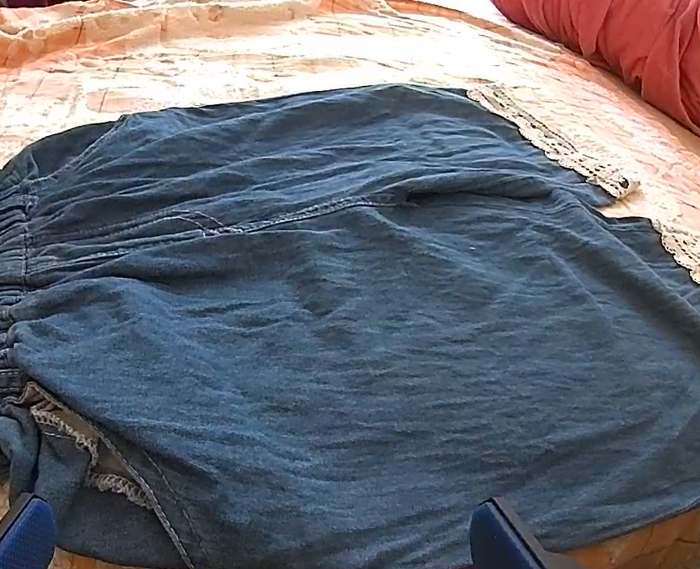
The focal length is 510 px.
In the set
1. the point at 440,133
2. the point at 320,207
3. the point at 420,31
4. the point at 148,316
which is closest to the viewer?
the point at 148,316

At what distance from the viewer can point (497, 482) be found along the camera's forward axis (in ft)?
0.601

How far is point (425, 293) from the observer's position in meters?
0.247

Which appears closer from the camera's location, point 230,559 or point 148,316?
point 230,559

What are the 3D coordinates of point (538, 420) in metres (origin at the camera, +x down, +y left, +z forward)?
(0.055, -0.083, 0.206)

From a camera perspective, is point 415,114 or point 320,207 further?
point 415,114

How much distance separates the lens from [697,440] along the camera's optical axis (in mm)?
216

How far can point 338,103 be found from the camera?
391 mm

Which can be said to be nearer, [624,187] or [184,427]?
[184,427]

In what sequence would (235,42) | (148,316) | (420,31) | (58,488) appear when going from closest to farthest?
(58,488) < (148,316) < (235,42) < (420,31)

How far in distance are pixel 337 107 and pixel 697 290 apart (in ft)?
0.982

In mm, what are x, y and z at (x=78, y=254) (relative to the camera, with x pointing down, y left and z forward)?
(-18, 125, 216)

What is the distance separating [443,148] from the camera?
0.384 m

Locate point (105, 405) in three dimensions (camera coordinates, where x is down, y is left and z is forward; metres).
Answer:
(0.038, 0.078, 0.147)

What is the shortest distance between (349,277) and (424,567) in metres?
0.137

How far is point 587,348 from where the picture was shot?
9.45 inches

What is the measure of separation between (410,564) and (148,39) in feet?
1.930

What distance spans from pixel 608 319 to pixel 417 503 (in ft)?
0.523

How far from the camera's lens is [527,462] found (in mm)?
191

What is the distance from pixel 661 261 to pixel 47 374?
37.0 centimetres

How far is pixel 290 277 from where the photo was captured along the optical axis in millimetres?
240

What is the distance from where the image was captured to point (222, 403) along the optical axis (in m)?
0.170

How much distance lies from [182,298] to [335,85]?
333 mm
